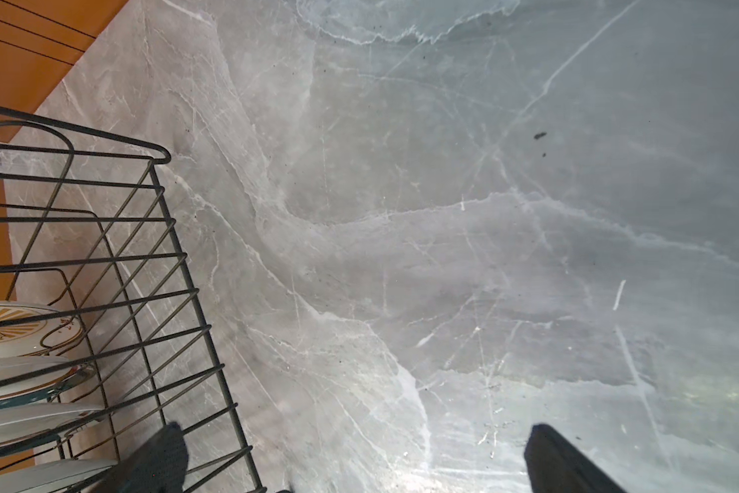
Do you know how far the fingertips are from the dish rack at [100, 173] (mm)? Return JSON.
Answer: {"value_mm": 423}
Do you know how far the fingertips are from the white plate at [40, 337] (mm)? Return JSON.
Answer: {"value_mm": 431}
